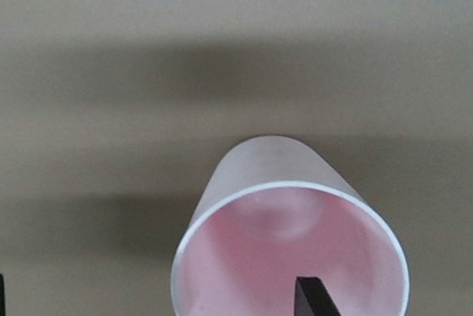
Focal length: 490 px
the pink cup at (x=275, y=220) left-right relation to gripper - right
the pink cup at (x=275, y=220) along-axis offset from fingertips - 75 millimeters
